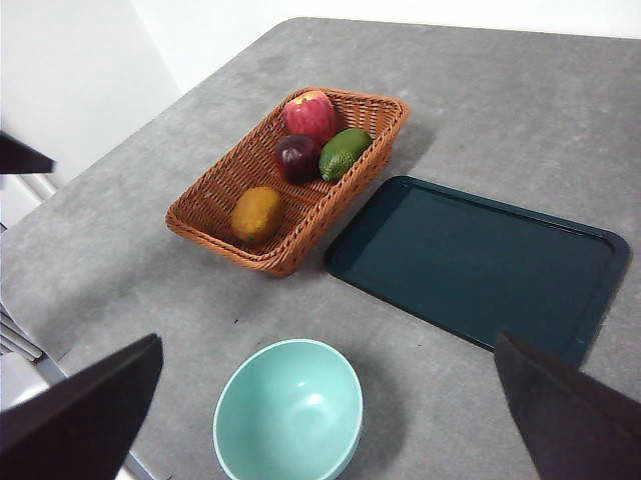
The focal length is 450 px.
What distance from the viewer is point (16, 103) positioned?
1228 mm

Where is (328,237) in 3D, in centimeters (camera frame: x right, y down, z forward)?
(-0.1, -0.1, 53.1)

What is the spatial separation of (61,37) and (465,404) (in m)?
1.38

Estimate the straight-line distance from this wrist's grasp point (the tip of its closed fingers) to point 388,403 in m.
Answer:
0.29

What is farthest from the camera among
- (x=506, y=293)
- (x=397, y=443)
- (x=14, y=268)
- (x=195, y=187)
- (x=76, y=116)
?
(x=76, y=116)

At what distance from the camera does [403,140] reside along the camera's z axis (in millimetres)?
613

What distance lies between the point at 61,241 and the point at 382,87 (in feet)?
1.75

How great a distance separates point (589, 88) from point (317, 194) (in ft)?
1.23

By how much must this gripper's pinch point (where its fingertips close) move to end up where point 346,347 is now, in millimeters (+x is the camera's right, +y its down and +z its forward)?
(16, 75, 310)

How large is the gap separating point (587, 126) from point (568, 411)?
546 mm

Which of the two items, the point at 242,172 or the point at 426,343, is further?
the point at 242,172

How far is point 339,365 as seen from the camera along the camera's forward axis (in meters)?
0.37

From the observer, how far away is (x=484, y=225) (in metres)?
0.48

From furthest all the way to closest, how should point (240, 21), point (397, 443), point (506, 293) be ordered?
point (240, 21), point (506, 293), point (397, 443)

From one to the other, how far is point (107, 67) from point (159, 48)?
0.17 meters

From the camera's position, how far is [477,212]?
49.3 centimetres

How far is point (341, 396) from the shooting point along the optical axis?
0.38 meters

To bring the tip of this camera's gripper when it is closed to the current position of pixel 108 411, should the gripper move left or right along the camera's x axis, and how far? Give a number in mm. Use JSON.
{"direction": "left", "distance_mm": 48}

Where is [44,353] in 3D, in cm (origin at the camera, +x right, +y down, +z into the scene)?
(-33.3, 13.5, 53.2)

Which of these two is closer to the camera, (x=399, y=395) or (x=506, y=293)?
(x=399, y=395)

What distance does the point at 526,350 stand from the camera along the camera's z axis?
0.352 ft

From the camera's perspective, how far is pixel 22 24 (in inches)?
45.50

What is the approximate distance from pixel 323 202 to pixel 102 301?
11.98 inches

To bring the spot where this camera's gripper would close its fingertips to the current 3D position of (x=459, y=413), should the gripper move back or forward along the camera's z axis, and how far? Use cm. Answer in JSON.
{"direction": "forward", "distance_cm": 24.3}

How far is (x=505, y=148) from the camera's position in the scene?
55.2 centimetres

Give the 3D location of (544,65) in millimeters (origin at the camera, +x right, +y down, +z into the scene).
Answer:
(304, -245, 640)

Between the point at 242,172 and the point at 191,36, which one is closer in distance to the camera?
the point at 242,172
